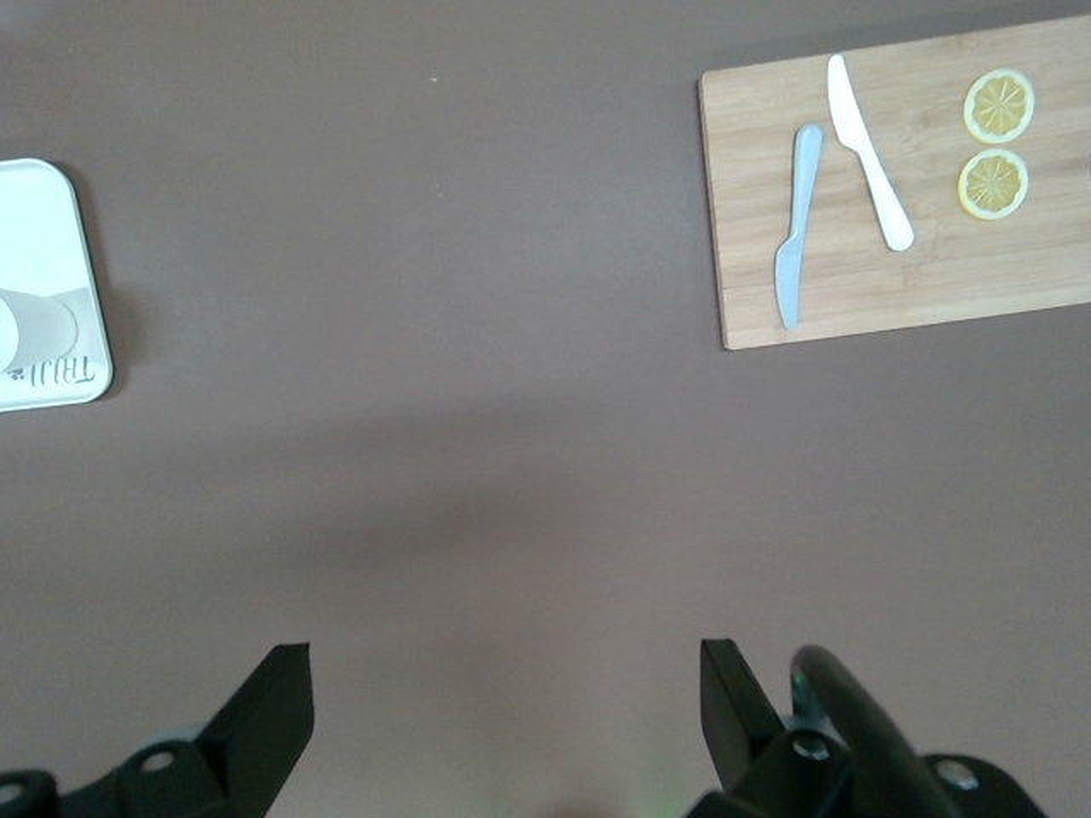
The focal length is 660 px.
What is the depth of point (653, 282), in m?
0.598
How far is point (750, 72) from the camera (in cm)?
56.0
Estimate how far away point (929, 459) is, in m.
0.618
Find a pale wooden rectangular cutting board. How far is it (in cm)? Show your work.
Position in the image: (750, 256)
Opposite edges: (888, 46), (926, 325)
Apparent size = √((926 - 888)² + (325 - 46)²) = 282 px
Actual size ≈ 24.0 cm
Depth = focal length · actual size / apparent size = 660 · 24.0 / 282 = 56.2 cm
